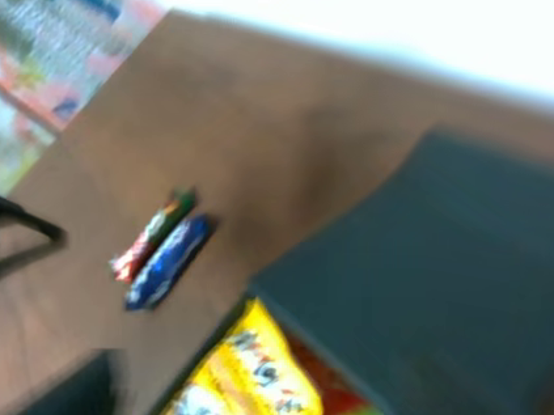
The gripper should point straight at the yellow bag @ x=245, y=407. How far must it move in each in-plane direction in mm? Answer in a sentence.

7 millimetres to the left and 174 millimetres down should do it.

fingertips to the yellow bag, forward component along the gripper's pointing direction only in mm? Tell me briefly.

Roughly 150 millimetres ahead of the tips.

